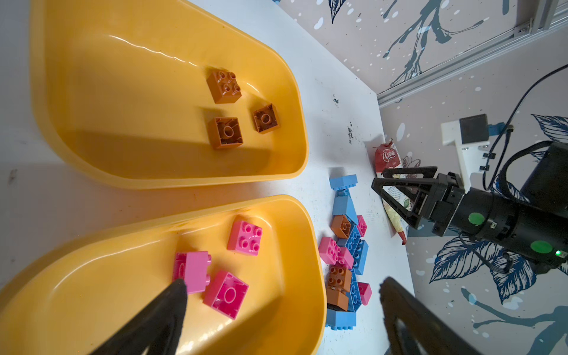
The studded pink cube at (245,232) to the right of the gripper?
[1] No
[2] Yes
[1]
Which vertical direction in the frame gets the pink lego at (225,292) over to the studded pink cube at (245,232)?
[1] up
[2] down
[1]
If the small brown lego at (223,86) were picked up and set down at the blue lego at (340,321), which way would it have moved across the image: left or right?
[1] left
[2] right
[2]
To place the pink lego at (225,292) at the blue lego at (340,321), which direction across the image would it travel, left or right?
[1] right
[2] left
[1]
